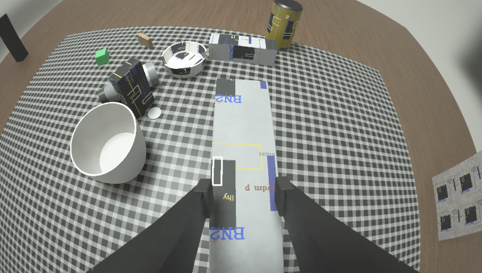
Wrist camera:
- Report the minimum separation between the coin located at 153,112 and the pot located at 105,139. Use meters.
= 0.036
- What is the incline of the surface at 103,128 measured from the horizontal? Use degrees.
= 80
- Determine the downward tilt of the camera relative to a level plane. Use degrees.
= 61
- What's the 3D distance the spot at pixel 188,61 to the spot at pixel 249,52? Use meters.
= 0.128
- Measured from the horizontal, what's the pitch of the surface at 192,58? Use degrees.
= 0
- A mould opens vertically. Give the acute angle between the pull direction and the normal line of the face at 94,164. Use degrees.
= 76
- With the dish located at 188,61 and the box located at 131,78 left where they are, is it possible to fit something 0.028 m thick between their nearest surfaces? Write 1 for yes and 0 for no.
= 1
